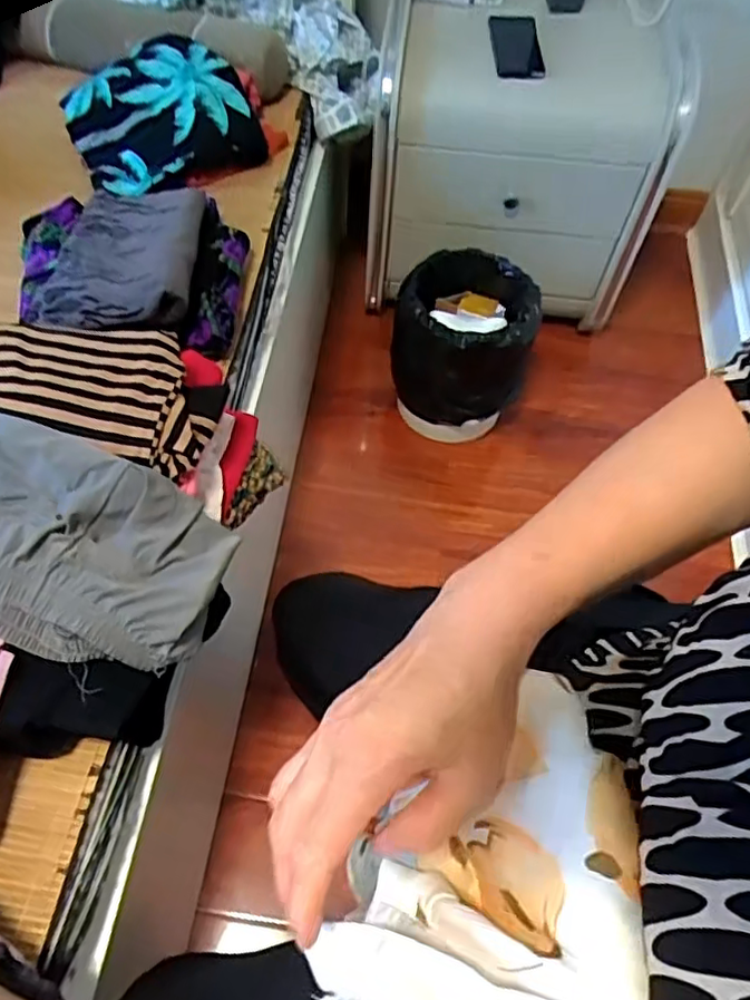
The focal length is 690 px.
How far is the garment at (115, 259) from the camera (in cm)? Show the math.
Endpoints: (33, 298), (190, 298)
True size: about 18.5 cm
Apparent size = 190 - 33 = 157 px
Distance from the camera = focal length * true size / apparent size = 690 * 18.5 / 157 = 81.3 cm
